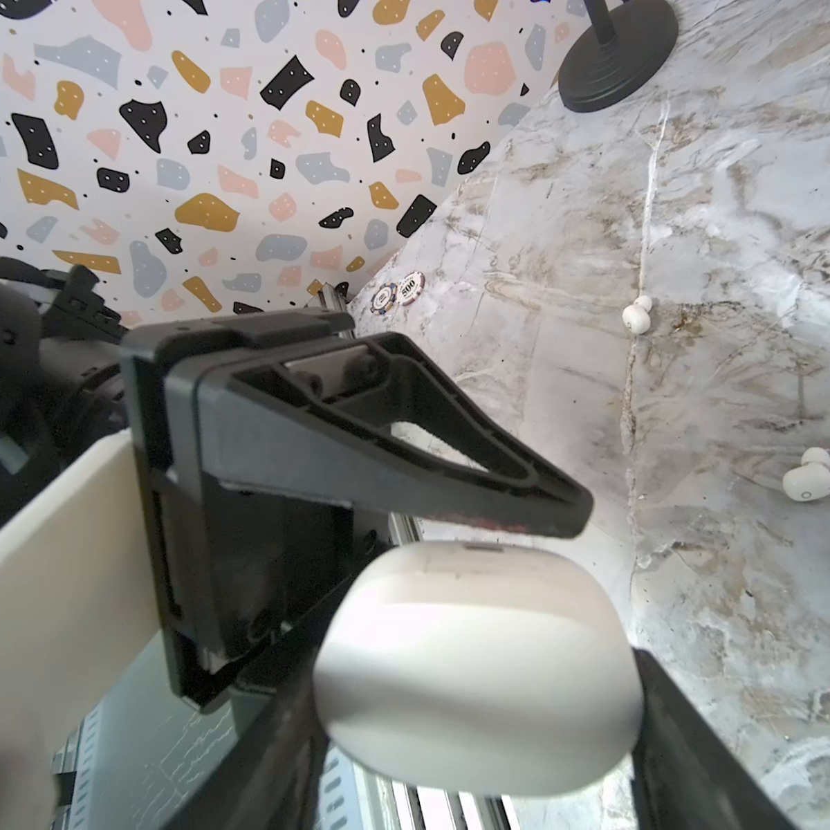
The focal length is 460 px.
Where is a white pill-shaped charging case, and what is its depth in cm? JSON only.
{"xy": [469, 647], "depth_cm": 8.1}
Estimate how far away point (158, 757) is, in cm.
45.2
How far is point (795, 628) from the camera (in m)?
0.22
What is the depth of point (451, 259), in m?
0.49
